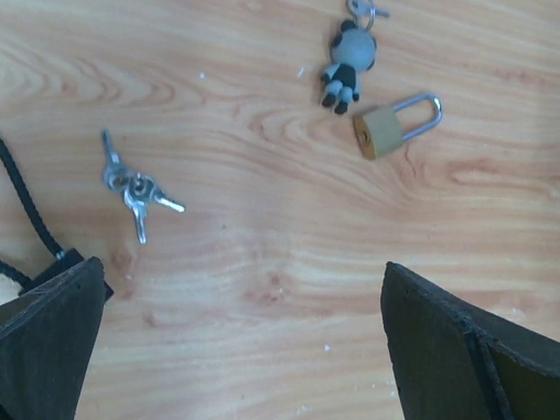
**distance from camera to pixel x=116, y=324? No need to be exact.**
Approx. 0.25m

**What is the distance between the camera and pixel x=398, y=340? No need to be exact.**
Approx. 0.13m

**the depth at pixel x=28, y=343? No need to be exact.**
Approx. 0.09m

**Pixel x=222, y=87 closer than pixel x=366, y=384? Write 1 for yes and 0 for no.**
1

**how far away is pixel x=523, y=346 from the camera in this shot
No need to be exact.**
Approx. 0.09m

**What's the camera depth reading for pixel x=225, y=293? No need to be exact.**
Approx. 0.28m

